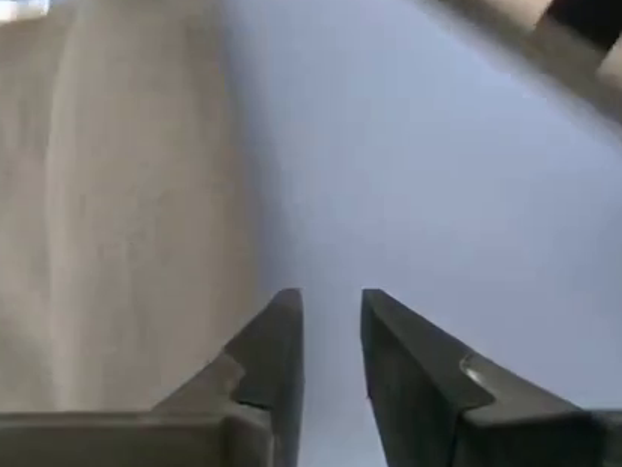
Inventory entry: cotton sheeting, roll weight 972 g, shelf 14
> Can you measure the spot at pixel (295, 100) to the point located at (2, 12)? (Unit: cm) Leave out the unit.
18.3
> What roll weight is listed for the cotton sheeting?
972 g
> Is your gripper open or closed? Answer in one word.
Open
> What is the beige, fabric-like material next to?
A pale blue surface
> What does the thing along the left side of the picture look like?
Beige, fabric-like material
